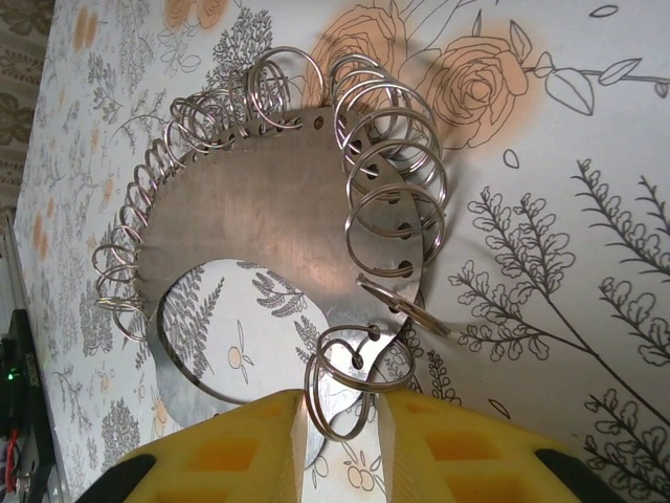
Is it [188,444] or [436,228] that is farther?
[436,228]

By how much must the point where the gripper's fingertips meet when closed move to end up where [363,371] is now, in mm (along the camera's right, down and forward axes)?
(5, -5, 12)

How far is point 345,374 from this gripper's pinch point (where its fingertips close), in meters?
0.013

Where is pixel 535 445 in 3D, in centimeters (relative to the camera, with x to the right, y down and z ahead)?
(3.1, 3.1, 6.4)

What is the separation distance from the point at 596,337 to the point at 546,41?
58 millimetres

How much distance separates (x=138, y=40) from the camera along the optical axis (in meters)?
0.250

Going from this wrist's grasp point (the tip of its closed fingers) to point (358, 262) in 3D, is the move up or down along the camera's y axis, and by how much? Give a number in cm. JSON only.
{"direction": "up", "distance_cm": 3.3}

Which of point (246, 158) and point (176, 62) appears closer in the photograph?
point (246, 158)

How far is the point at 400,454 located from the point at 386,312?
0.130ft

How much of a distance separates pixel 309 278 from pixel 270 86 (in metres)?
0.073

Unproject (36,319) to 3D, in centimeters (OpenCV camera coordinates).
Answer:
(-29.3, 6.6, 39.2)

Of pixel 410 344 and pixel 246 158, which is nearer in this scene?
pixel 410 344

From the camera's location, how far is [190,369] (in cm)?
17.1

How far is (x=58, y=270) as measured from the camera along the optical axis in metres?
0.344

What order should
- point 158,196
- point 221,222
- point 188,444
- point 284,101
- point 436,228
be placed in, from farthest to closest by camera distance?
point 158,196 → point 221,222 → point 284,101 → point 436,228 → point 188,444

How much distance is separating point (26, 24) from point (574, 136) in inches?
25.23

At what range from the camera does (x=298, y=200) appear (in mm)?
130

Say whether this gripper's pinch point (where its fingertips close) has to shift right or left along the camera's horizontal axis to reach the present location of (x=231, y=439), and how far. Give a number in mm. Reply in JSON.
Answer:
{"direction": "left", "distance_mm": 20}

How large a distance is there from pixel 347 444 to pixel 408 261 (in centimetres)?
5.2

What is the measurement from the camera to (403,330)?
0.100 metres

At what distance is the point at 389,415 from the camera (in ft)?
0.256

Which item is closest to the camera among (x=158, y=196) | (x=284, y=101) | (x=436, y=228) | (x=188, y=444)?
(x=188, y=444)

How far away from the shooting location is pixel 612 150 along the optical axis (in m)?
0.072

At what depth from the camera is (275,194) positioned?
0.138 metres

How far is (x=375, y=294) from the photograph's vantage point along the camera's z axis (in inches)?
4.08

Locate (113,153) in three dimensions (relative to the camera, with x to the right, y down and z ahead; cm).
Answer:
(-14.7, -6.4, 26.5)

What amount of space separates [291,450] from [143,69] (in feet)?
0.805
